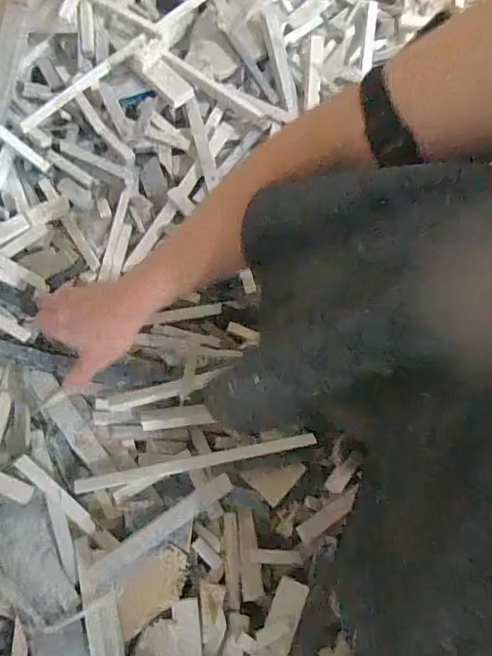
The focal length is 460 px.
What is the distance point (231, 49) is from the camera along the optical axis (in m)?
0.674

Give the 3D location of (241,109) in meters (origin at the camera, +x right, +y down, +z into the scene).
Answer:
(-0.008, -0.318, 0.676)

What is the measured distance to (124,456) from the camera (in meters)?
0.520

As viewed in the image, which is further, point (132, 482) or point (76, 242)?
point (76, 242)

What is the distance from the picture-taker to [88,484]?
1.574ft

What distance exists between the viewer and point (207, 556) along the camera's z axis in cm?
49.2

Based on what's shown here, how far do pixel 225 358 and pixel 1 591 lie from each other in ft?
1.095

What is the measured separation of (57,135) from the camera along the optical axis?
0.624 meters

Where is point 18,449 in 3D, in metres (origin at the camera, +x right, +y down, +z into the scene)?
(-0.249, 0.133, 0.478)

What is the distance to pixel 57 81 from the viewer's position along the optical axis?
63.2 cm

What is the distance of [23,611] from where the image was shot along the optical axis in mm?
421

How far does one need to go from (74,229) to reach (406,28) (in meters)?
0.597

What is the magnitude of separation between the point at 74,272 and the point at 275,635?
18.59 inches

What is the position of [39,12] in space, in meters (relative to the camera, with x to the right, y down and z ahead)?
(-0.275, -0.419, 0.599)

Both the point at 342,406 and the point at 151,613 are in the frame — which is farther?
the point at 342,406

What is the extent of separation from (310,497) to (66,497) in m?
0.272

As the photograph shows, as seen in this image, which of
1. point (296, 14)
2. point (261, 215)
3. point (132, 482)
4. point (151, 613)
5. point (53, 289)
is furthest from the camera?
point (296, 14)

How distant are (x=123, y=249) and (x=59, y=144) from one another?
17.2 cm

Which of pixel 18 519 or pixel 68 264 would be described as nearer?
pixel 18 519

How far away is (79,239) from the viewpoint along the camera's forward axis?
0.588 meters

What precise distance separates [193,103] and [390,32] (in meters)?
0.360

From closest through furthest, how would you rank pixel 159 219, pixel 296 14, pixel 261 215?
pixel 261 215 → pixel 159 219 → pixel 296 14

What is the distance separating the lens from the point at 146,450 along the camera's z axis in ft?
1.748
